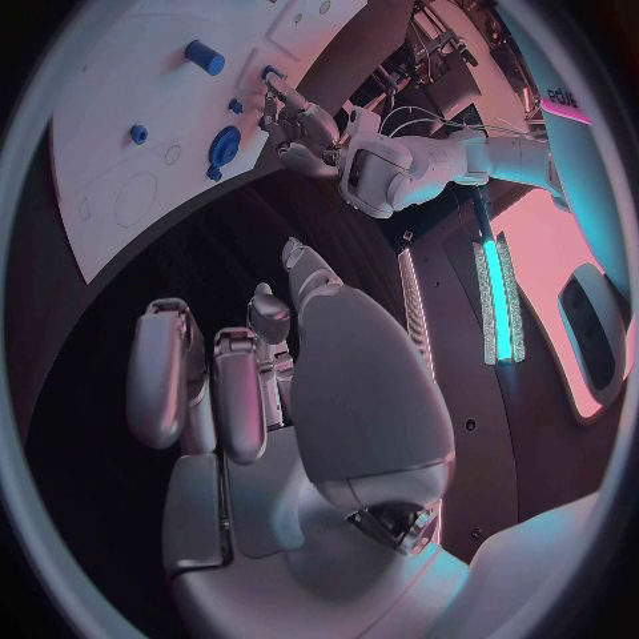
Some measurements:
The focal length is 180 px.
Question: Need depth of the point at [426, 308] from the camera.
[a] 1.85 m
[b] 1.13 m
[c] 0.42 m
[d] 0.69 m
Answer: a

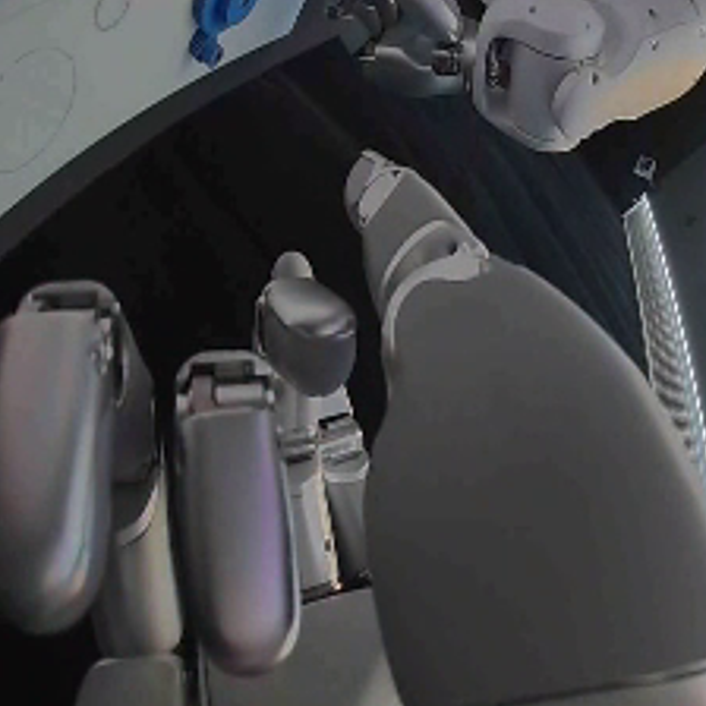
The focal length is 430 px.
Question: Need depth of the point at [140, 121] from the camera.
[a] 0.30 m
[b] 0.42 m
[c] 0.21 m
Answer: a

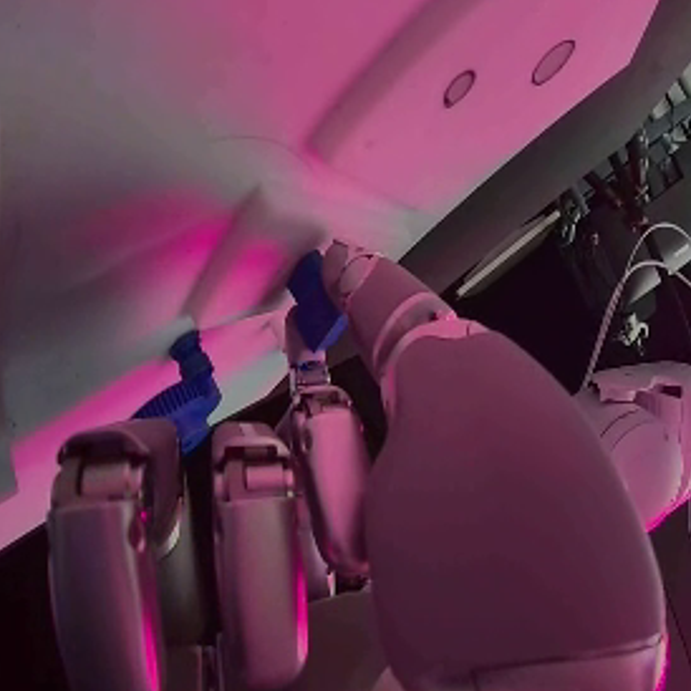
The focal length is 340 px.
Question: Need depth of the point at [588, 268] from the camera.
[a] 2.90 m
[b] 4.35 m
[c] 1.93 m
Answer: c

